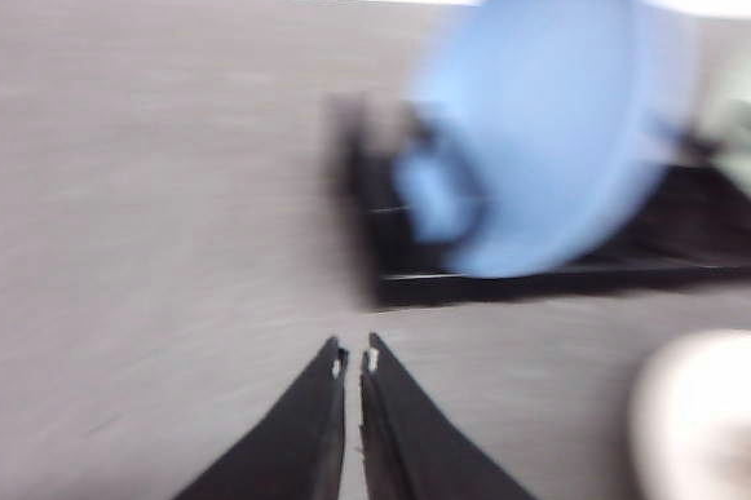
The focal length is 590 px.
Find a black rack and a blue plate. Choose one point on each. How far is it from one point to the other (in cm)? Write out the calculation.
Black rack: pixel (689, 237), depth ≈ 38.4 cm
Blue plate: pixel (537, 91), depth ≈ 35.6 cm
Difference in the image plane ≈ 14.0 cm
Depth difference = 38.4 - 35.6 = 2.8 cm
Total distance = √(difference in the image plane² + depth difference²) = √(14.0² + 2.8²) = 14.3 cm
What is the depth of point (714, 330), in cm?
36.8
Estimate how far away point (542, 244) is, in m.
0.310
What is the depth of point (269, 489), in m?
0.072
